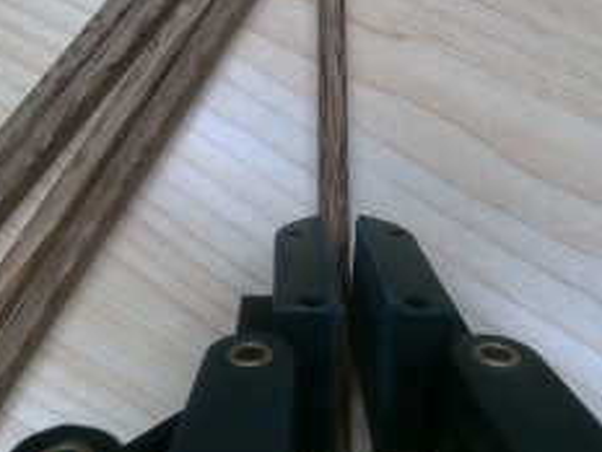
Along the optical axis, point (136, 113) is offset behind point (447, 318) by 5.0 cm.
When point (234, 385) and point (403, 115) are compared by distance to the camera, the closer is point (234, 385).
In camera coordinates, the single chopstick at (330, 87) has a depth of 13.3 cm.
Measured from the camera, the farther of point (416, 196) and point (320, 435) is point (416, 196).
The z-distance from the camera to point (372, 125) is 13.0 cm.
